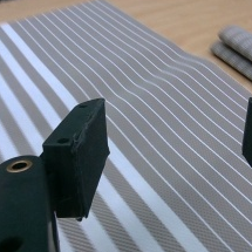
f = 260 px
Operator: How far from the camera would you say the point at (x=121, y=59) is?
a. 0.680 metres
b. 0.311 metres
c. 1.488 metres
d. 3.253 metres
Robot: b.
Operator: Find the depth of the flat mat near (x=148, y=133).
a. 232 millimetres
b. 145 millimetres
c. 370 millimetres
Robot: a.
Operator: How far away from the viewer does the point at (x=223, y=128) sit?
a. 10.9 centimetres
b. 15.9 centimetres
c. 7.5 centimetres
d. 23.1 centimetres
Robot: d.
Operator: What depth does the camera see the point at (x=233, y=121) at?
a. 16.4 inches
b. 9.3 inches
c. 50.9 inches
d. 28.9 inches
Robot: b.
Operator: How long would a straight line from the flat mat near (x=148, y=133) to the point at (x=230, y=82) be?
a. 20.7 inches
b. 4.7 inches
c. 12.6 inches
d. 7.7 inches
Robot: b.
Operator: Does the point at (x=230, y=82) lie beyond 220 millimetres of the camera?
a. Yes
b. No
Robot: a.
